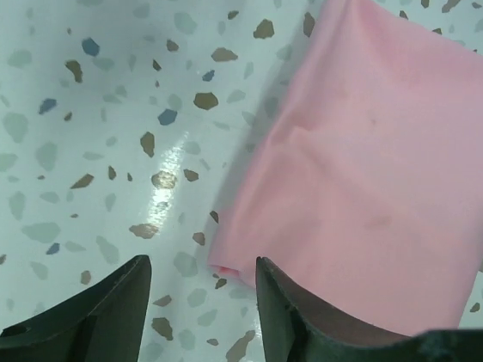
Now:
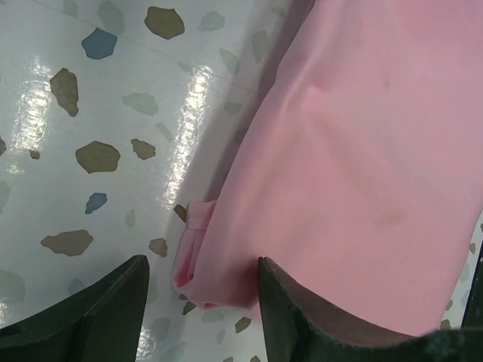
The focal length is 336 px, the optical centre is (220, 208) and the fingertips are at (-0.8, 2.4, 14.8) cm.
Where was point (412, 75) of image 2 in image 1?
[399, 111]
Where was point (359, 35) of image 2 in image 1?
[342, 89]
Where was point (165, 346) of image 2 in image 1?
[202, 310]
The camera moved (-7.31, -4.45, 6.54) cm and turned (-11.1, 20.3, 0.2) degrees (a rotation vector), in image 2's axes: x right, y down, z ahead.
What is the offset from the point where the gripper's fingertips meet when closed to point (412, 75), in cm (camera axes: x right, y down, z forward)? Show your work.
Match in image 1: (399, 111)
Lens distortion: small
With the camera's turn undone = (399, 111) rotated by (11.1, -20.3, -0.2) degrees = (272, 51)
Shift in x = 272 - 412 = -140 px
Pixels from centre = 272 - 220 = 52 px
Depth = (focal length * move right - pixels from centre * move ahead) / shift = (336 * (-7.31) - 52 * 6.54) / (-140) = (-2456.16 - 340.08) / (-140) = -2796.24 / (-140) = 20.0 cm
Right of the camera: about 11.6 cm
Down from the camera: about -8.0 cm
From the fingertips = (right, down, depth) - fingertips = (11.6, -8.0, 20.0) - (-0.8, 2.4, 14.8) = (12.4, -10.4, 5.2) cm
Between the fingers? no
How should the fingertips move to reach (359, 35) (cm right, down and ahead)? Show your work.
Match in image 1: (342, 89)
Lens distortion: small
With the camera's turn undone = (342, 89) rotated by (11.1, -20.3, -0.2) degrees = (222, 19)
Shift in x = 222 - 359 = -137 px
Pixels from centre = 222 - 220 = 2 px
Depth = (focal length * move right - pixels from centre * move ahead) / shift = (336 * (-7.31) - 2 * 6.54) / (-137) = (-2456.16 - 13.08) / (-137) = -2469.24 / (-137) = 18.0 cm
Right of the camera: about 7.6 cm
Down from the camera: about -9.4 cm
From the fingertips = (right, down, depth) - fingertips = (7.6, -9.4, 18.0) - (-0.8, 2.4, 14.8) = (8.4, -11.8, 3.2) cm
Between the fingers? no
